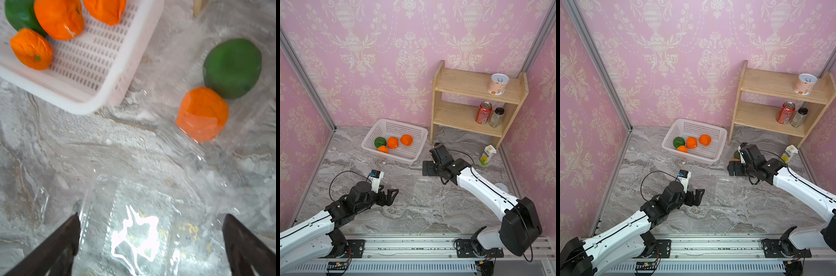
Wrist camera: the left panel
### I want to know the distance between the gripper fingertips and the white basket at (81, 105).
approx. 13.9 cm

